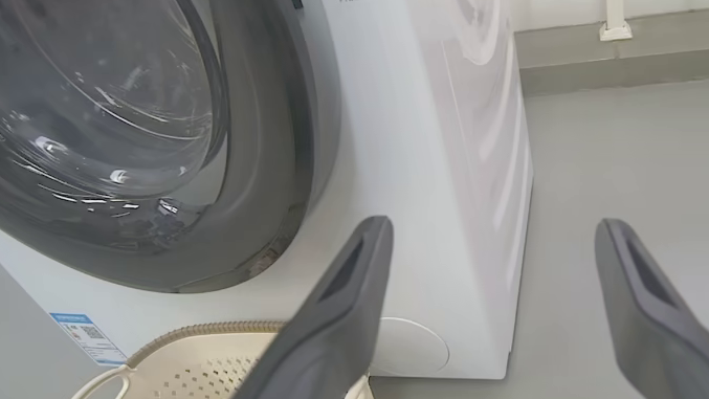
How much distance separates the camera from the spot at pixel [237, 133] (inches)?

16.8 in.

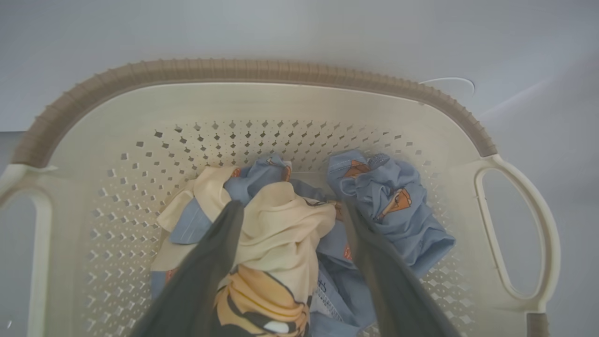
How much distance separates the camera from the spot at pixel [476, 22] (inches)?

5.4 in.

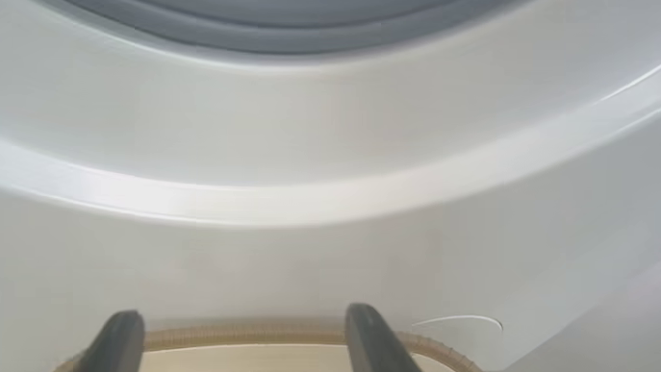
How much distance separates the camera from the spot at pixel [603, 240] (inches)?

11.9 in.

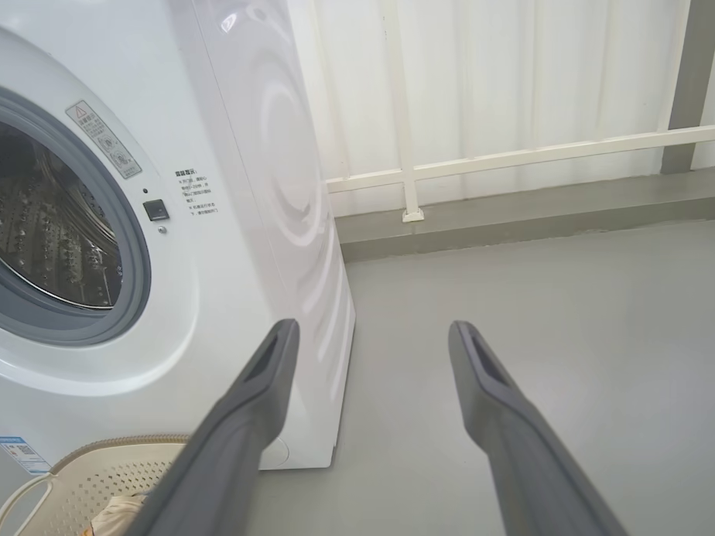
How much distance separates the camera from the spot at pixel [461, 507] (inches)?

20.4 in.

